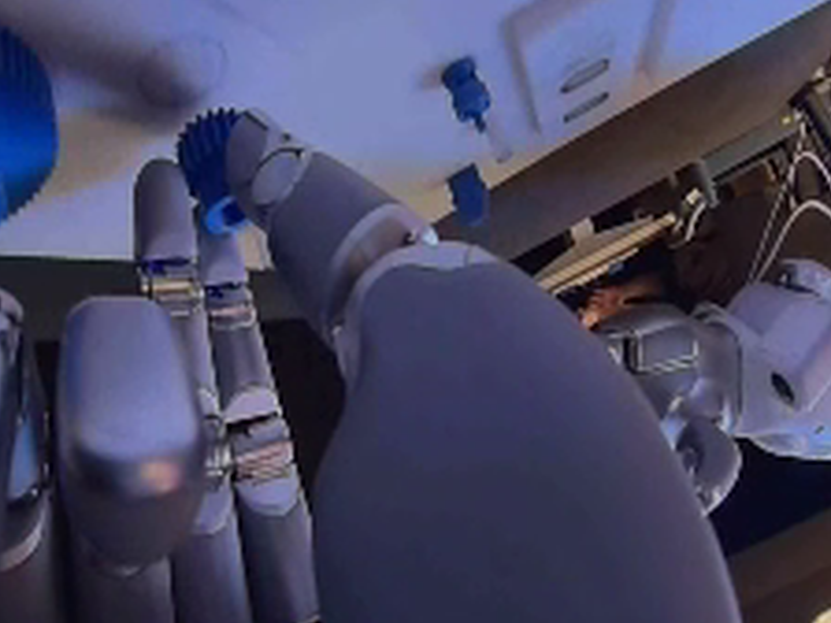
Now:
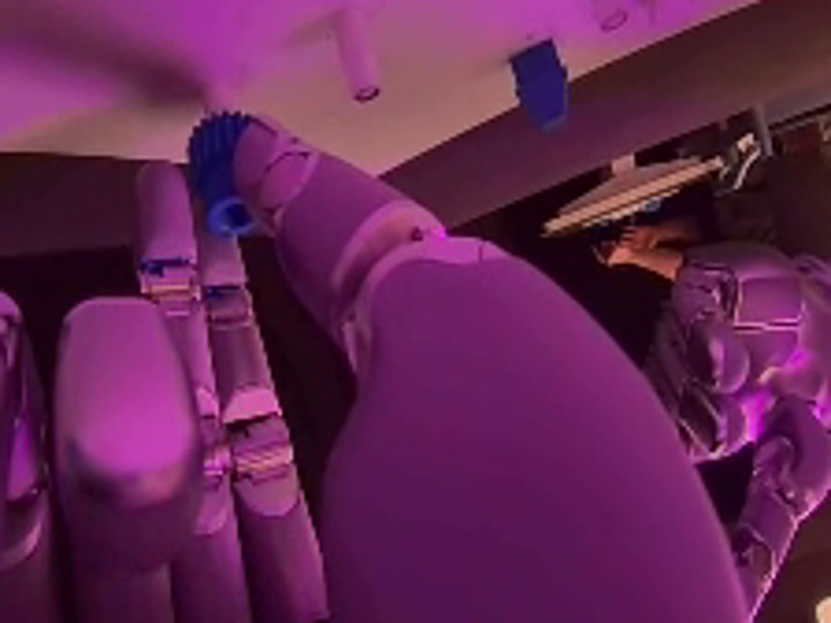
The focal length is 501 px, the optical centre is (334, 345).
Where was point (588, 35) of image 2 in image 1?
[492, 163]
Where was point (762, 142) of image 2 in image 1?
[707, 194]
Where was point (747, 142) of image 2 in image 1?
[694, 196]
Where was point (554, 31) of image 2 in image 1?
[475, 158]
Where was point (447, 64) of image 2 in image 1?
[401, 192]
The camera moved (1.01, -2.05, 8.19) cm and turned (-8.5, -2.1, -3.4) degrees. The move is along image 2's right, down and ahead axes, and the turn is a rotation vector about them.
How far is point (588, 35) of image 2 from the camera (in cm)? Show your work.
In image 1: (492, 163)
Lens distortion: too large to triangulate
Estimated depth ≈ 16.7 cm
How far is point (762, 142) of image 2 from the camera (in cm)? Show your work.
In image 1: (707, 194)
Lens distortion: too large to triangulate
Estimated depth ≈ 93.4 cm
